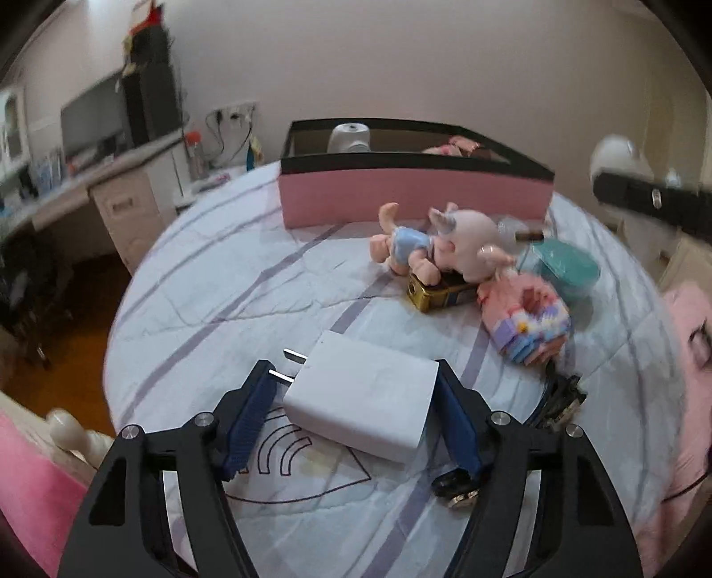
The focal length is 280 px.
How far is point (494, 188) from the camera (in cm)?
21.7
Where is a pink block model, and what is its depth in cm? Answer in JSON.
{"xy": [529, 319], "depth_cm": 11.2}
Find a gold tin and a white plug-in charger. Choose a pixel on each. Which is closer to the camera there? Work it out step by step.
Gold tin: pixel (441, 293), depth ≈ 14.3 cm
White plug-in charger: pixel (360, 395), depth ≈ 9.0 cm
Depths: 9.0 < 14.3
Closer to the camera: white plug-in charger
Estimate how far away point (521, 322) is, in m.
0.11
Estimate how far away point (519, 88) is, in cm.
107.2
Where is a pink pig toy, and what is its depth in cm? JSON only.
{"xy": [463, 245], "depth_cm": 12.8}
